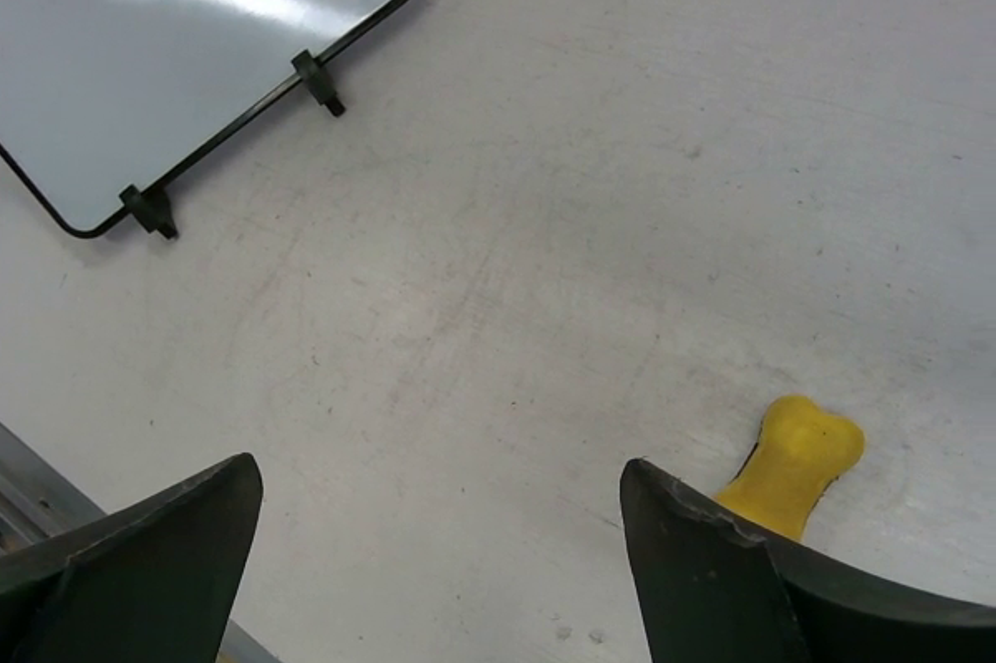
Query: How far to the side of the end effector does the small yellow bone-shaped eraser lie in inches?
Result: right by 5.8 inches
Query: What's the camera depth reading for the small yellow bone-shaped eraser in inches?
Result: 10.6 inches
